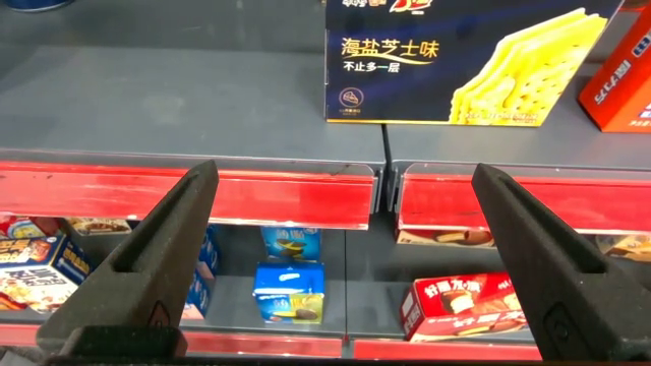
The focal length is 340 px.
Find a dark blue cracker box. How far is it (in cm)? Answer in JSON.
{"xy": [468, 61], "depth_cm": 20.9}
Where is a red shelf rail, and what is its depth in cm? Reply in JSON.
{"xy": [295, 193], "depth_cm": 22.7}
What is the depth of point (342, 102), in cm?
23.6
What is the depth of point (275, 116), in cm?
25.5
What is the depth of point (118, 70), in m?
0.291
